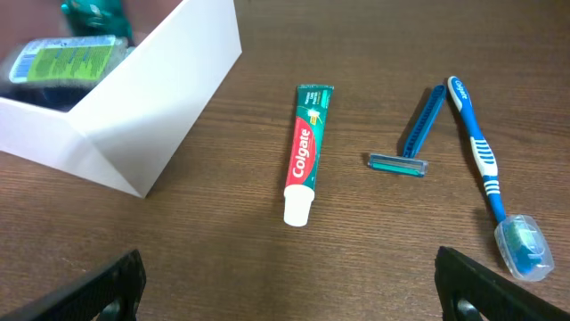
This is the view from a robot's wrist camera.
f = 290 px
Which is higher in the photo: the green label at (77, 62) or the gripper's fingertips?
the green label at (77, 62)

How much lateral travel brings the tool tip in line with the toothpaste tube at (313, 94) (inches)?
right: 1.1 in

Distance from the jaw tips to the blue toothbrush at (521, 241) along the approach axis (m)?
0.066 m

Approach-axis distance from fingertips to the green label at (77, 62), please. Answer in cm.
17.8 cm

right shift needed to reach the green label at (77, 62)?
no

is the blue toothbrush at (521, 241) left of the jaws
no

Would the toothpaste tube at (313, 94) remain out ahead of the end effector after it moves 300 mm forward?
no

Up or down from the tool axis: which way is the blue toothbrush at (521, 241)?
down

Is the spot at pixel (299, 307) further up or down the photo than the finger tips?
down

